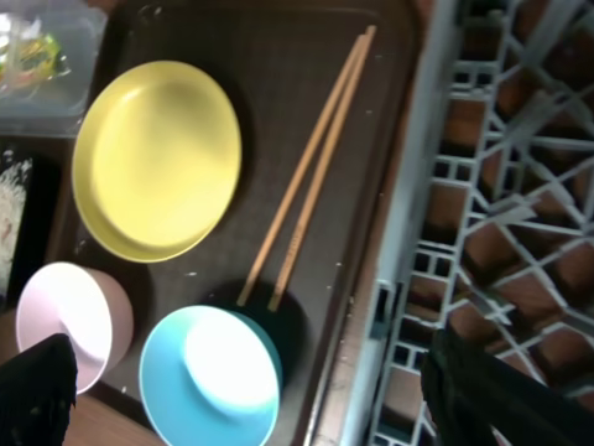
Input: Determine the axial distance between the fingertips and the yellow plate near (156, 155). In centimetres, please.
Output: About 30.4 cm.
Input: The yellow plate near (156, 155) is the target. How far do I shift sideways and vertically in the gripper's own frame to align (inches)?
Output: 3.3 in left / 1.2 in down.
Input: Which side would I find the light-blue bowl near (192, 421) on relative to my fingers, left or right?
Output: Left.
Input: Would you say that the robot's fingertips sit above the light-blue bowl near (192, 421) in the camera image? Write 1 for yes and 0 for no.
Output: 1.
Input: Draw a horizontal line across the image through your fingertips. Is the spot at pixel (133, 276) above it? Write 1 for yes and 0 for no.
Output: 1.
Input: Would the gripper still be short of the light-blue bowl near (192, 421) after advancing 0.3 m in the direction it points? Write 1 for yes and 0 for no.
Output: 0
